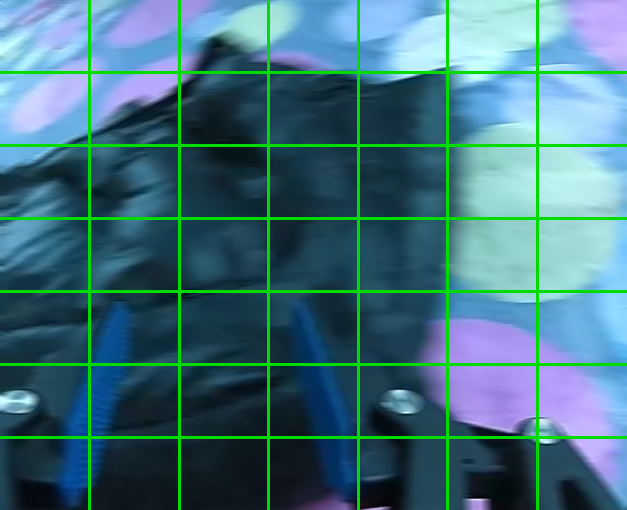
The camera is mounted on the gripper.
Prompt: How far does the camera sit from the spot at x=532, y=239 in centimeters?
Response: approximately 21.9 cm

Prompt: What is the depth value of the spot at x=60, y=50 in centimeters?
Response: approximately 56.2 cm

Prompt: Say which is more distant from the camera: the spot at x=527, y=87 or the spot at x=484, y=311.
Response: the spot at x=527, y=87

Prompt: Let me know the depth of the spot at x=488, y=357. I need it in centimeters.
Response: approximately 19.8 cm

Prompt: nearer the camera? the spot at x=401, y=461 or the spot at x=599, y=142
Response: the spot at x=401, y=461

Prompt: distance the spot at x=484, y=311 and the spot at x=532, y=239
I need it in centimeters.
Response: approximately 4.4 cm

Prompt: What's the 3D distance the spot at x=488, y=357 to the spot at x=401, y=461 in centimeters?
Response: approximately 14.2 cm

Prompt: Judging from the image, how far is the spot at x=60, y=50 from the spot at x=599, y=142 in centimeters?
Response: approximately 65.1 cm

